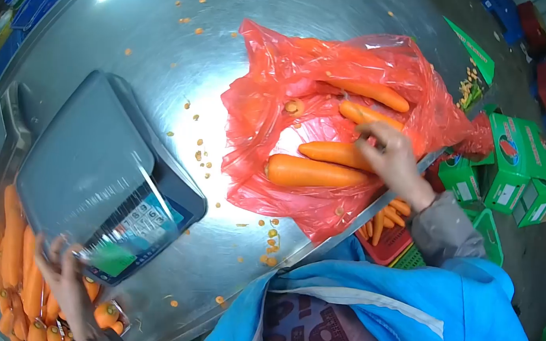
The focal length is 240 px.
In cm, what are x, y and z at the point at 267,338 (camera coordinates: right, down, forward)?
(-0.5, 16.9, 20.1)

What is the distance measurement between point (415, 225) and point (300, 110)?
0.288 metres

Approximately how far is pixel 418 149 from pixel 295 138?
0.244 meters

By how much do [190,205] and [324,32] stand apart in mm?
459

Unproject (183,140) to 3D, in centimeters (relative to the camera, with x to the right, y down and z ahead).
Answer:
(-17.4, -6.3, 45.2)

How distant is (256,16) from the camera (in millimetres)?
461

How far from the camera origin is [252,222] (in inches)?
17.89

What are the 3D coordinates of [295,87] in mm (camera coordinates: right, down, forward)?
(45, -167, 462)

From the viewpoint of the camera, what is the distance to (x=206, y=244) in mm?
448

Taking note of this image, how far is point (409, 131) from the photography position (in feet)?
1.307

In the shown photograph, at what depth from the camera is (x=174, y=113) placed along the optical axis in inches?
17.84

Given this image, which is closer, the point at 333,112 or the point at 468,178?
the point at 333,112

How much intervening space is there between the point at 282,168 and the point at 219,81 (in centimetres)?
22.1

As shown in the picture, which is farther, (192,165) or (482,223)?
(482,223)

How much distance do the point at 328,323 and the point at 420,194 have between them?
20.7 centimetres

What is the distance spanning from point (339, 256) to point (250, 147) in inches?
13.73

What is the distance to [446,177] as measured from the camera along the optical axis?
2.800ft

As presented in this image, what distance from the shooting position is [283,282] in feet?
0.983

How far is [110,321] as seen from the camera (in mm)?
373

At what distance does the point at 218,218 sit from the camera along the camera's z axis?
45.4 cm
